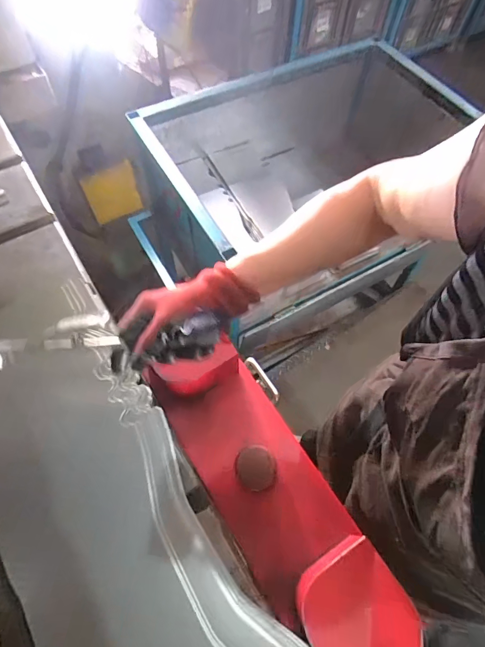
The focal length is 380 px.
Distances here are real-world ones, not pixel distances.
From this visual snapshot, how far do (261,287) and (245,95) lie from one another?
1.199 meters

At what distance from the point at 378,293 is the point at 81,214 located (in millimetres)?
1505

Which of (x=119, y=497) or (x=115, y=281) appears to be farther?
(x=115, y=281)

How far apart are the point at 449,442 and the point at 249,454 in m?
0.351

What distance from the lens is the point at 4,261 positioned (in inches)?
28.02

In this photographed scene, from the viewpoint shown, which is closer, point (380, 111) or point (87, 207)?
point (380, 111)

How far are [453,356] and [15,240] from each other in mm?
771

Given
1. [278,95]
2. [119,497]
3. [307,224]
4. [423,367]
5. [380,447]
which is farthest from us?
[278,95]

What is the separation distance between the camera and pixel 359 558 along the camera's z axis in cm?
44.2

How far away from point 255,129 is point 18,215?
1016 millimetres

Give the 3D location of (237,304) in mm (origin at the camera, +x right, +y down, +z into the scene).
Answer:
(-5, -20, 408)

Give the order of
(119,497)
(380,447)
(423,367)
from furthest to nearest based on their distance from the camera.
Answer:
(119,497)
(380,447)
(423,367)

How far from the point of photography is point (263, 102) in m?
1.383

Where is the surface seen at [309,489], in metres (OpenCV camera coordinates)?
(0.099, 0.245, 0.557)

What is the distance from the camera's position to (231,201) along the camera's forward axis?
1389 millimetres

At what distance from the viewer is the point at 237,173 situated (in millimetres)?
1596

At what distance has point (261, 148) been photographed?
1.546 meters

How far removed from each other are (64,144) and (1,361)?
1354 mm

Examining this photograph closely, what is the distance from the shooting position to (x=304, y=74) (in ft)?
4.404

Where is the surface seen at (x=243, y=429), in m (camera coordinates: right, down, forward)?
(0.001, 0.161, 0.576)

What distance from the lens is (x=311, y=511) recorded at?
0.541 metres

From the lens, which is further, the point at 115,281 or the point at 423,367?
the point at 115,281

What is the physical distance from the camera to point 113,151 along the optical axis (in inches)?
62.80
